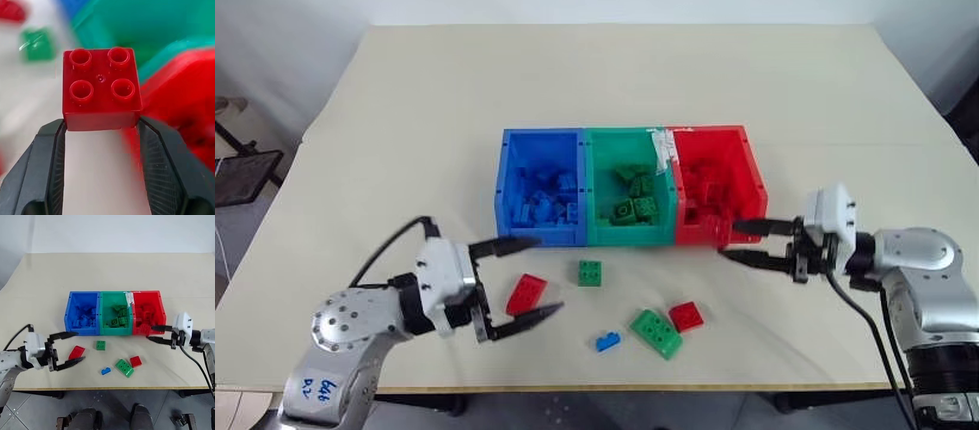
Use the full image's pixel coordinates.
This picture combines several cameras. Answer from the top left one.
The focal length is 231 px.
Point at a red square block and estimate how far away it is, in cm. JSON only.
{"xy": [101, 88], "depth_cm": 9.6}
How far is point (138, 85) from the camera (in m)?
0.10
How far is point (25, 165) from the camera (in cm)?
6.8
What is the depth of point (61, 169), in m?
0.08
